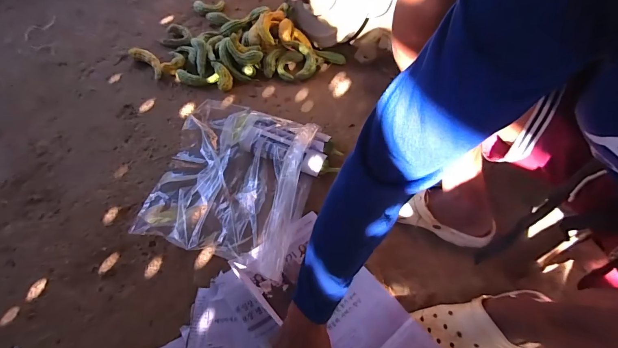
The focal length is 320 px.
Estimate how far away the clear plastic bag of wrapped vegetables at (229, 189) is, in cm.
67.1
